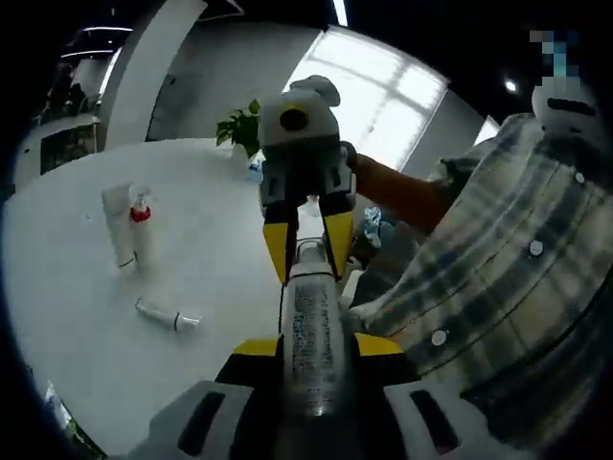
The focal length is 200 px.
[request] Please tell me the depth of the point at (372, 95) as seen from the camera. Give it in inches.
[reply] It's 74.0 in away.
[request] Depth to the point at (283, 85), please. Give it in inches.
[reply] Estimated at 76.3 in.
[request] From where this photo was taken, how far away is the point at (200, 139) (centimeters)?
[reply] About 115.8 cm.
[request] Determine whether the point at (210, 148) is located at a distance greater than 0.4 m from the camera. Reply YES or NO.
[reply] YES
